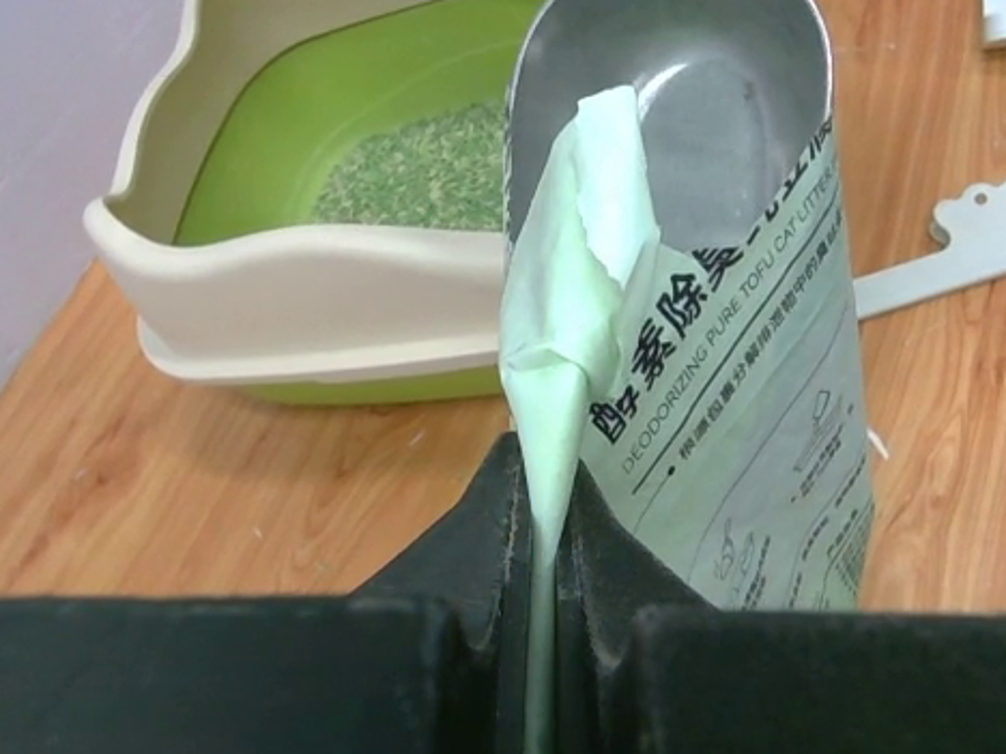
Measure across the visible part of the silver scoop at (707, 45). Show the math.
Real size: about 7.2 cm
Edges: (523, 45), (826, 45)
Size in the image = 826 - 523 = 303 px
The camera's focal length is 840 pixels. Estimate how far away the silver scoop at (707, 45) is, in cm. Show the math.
Depth = focal length * real size / size in the image = 840 * 7.2 / 303 = 20.0 cm
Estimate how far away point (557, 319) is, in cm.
11.4
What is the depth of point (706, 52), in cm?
21.1
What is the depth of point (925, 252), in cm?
42.2
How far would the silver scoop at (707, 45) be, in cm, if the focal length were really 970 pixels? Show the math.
Depth = focal length * real size / size in the image = 970 * 7.2 / 303 = 23.0 cm
